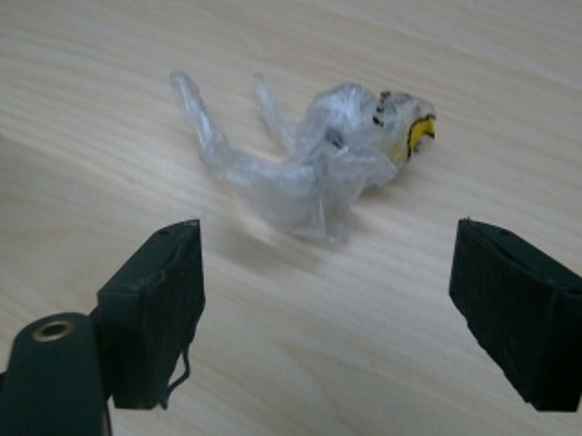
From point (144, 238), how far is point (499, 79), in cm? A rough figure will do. 23 cm
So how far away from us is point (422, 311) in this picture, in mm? 177 mm
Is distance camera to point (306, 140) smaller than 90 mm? no
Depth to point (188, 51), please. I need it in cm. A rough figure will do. 25 cm
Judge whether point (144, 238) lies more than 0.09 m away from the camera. yes
